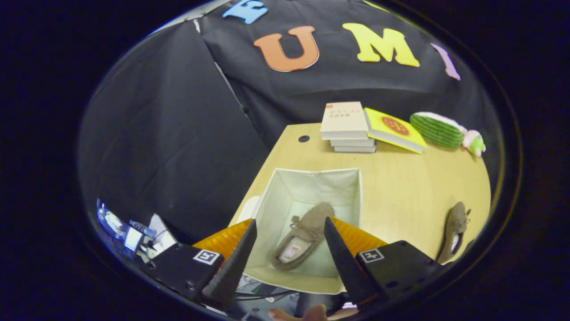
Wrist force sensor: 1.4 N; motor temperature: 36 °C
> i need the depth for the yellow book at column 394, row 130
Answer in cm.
Approximately 40.0 cm.
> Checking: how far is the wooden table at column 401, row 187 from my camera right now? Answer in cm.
Approximately 33.9 cm.
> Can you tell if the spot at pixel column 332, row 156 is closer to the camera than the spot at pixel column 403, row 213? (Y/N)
N.
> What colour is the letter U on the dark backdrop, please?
Orange
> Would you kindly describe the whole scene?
A light wooden table stands in front of a dark cloth backdrop decorated with large letters. On the table are an open pale box with a brown shoe inside, another brown shoe off to the right, some books and a green striped object. Some small items are partly visible at the lower left.
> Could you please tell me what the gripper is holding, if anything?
The gripper does not appear to be holding anything, as its jaws are open.
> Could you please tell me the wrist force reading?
1.4 N
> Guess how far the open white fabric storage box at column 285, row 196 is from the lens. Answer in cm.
Approximately 37.9 cm.
